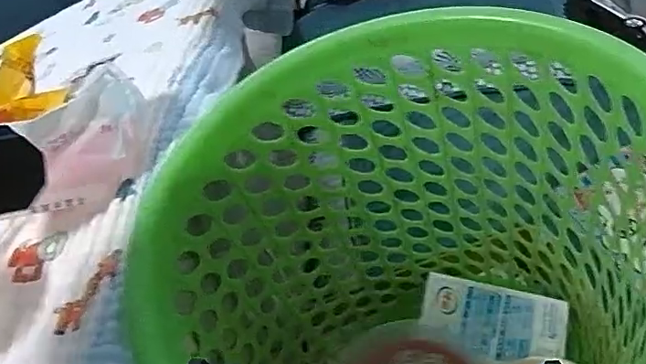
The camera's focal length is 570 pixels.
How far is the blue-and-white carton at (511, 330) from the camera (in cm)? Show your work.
Real size ≈ 10.7 cm
Edges: (420, 311), (566, 342)
Size in the image = sqrt((566 - 420)^2 + (342 - 311)^2) = 149 px
Depth = focal length * real size / size in the image = 570 * 10.7 / 149 = 40.9 cm
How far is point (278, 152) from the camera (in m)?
0.320
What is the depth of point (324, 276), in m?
0.389
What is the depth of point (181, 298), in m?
0.245
